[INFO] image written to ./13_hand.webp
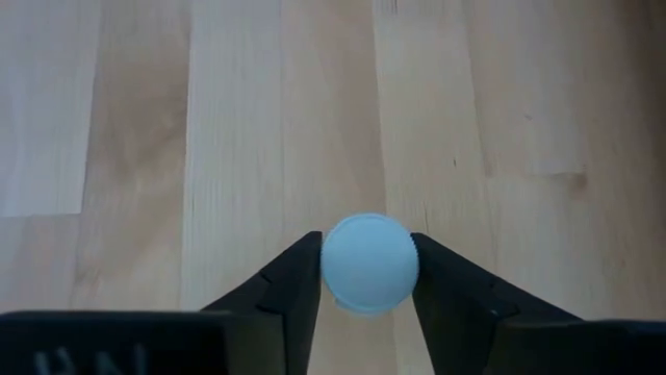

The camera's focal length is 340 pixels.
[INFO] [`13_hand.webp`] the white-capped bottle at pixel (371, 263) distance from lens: 90 mm
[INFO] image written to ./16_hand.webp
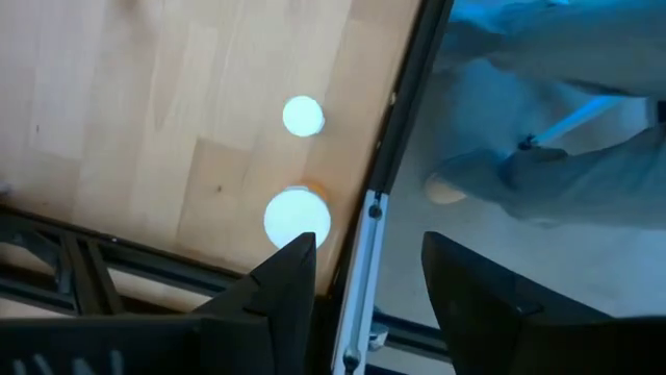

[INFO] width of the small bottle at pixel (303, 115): 27 mm
